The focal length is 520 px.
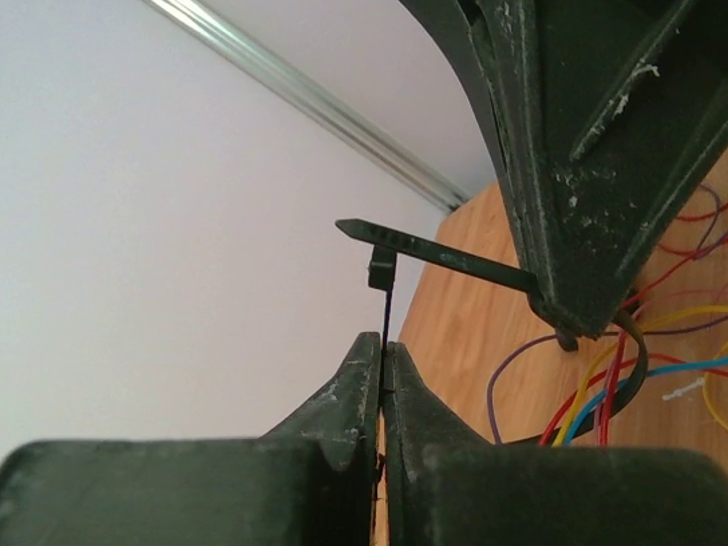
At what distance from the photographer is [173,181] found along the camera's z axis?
0.663 m

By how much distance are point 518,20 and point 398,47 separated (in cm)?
63.5

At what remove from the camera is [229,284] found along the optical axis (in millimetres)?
645

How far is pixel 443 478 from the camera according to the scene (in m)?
0.033

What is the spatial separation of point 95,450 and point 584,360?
365 millimetres

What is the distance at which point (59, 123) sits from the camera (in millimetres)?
627

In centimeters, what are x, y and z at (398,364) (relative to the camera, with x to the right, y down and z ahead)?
(0.8, 2.1, 11.8)

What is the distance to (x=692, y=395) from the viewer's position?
0.266 meters

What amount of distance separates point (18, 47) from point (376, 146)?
0.473 metres

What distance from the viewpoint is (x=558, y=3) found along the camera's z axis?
113 millimetres

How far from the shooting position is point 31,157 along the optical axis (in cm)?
59.8

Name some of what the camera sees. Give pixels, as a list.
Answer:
- thin black plastic zip tie [444, 256]

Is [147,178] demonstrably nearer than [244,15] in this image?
Yes

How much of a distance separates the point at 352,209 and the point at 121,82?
1.129ft

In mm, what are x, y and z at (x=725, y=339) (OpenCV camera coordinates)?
(192, 35, 267)

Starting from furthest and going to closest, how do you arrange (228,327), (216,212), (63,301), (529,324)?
(216,212) → (228,327) → (63,301) → (529,324)

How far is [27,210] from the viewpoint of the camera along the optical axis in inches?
22.64

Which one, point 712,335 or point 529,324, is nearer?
point 712,335
